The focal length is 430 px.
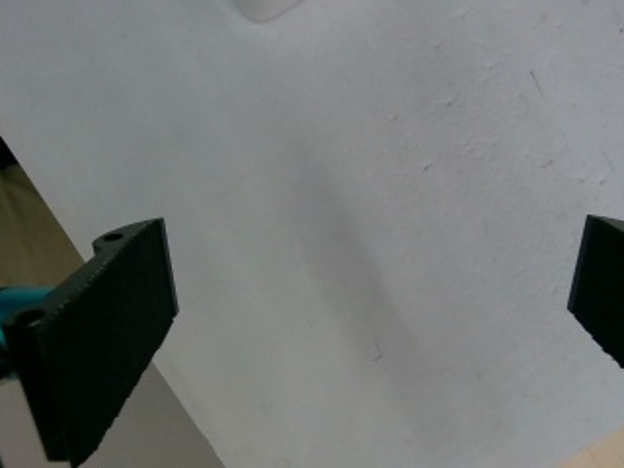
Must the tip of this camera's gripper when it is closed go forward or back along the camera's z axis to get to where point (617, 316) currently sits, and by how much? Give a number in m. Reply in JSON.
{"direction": "back", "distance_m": 0.029}

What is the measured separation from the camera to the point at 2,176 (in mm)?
361

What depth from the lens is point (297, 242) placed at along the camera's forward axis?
0.21 meters

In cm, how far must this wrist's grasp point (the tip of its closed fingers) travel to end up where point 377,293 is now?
10.5

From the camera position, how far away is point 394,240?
210 mm

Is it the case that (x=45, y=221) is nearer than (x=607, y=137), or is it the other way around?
(x=607, y=137)

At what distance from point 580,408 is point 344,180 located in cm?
17.1

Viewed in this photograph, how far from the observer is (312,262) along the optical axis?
211mm

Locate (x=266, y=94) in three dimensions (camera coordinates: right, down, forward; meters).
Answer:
(-0.022, -0.067, 0.205)

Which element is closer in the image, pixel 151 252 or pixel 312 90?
pixel 151 252

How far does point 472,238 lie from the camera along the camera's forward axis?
209 millimetres

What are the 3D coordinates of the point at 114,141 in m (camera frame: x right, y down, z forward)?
(-0.096, -0.045, 0.209)

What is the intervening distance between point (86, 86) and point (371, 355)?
0.19 m

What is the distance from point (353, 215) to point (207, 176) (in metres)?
0.07

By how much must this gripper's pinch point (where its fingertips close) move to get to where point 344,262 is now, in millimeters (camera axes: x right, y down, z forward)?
(3, 8, 99)

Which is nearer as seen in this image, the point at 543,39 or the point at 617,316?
the point at 617,316

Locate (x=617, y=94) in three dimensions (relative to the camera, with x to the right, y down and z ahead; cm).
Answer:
(15.1, -6.9, 20.2)

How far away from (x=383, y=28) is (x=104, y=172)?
0.15 metres

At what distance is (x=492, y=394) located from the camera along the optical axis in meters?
0.21

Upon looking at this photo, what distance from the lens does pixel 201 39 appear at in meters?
0.20

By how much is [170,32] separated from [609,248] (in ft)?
0.66

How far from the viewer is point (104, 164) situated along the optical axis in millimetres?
210

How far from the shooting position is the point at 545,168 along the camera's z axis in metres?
0.20

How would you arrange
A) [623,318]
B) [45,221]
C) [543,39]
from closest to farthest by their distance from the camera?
1. [623,318]
2. [543,39]
3. [45,221]

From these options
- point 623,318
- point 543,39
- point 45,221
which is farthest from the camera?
point 45,221

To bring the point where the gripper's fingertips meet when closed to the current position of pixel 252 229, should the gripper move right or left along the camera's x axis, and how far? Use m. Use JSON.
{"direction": "left", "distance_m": 0.042}

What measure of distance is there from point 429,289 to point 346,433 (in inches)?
3.40
